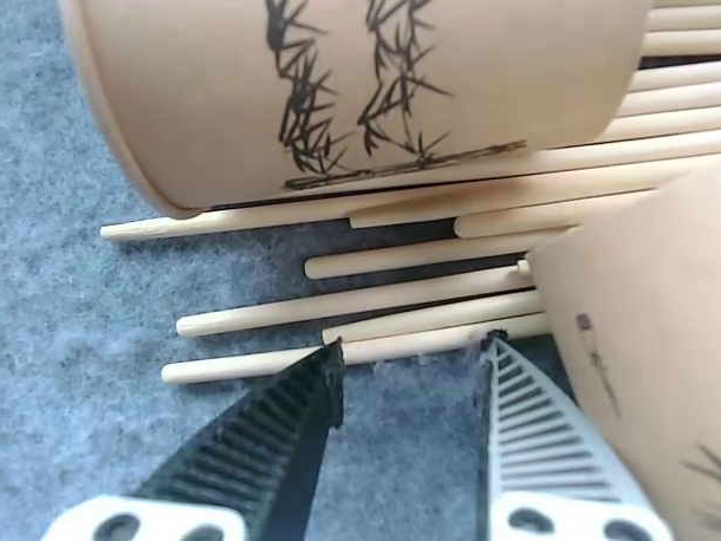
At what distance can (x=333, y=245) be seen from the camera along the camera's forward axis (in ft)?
0.47

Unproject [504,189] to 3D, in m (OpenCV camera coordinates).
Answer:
(0.035, -0.020, 0.130)

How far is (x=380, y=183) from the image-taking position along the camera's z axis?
13.5 cm

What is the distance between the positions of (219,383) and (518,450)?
88 mm

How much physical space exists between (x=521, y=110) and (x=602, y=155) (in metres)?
0.05

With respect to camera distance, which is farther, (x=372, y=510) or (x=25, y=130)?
(x=25, y=130)

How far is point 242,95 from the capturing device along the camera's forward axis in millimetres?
84

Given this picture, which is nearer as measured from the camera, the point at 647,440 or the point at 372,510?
the point at 647,440

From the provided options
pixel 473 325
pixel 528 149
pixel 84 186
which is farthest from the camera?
pixel 84 186

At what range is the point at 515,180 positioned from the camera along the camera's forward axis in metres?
0.13

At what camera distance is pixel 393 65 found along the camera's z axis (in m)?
0.08

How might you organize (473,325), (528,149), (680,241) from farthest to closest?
(473,325) > (528,149) > (680,241)

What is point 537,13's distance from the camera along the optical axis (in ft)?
0.27

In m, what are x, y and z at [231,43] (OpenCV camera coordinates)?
(-0.019, -0.034, 0.079)

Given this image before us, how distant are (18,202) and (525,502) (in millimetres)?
165

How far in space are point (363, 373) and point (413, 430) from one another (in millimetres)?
19

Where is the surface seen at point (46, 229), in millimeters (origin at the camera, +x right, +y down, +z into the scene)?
(-94, -12, 161)

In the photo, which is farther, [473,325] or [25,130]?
[25,130]

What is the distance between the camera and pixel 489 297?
5.32 inches

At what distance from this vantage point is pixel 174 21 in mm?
77

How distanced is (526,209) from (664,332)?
0.201ft

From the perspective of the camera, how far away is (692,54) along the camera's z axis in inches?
5.13

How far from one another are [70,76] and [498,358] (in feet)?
0.50
